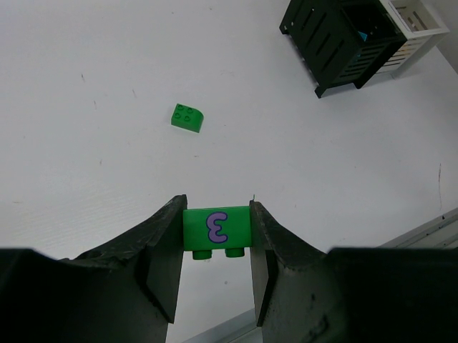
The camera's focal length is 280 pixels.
In image coordinates, must the green lego at (188,118) move up or down to reach the black bin at (326,28)?
(A) down
(B) up
(B)
Compared with 100 millimetres, is the green lego at (188,118) narrower?
(A) Yes
(B) No
(A)
Which is it in the photo: is the black bin at (326,28) to the left or to the right of the green lego at (188,118)?
(A) right
(B) left
(A)
